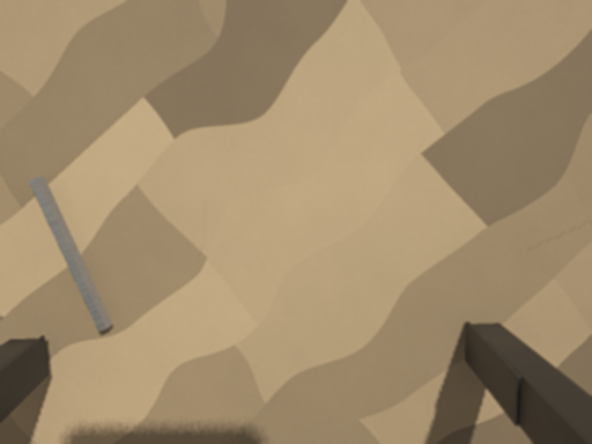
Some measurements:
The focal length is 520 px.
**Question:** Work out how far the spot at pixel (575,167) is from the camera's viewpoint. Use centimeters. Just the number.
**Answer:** 12.3

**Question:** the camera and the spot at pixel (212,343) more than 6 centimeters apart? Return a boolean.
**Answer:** true

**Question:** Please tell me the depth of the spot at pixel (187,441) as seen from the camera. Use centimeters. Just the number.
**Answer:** 13.5

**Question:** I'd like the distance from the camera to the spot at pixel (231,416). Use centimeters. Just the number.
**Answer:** 13.4

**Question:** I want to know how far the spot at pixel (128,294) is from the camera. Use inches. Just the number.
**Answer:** 5.1

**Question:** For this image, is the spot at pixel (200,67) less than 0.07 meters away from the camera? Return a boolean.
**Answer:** false

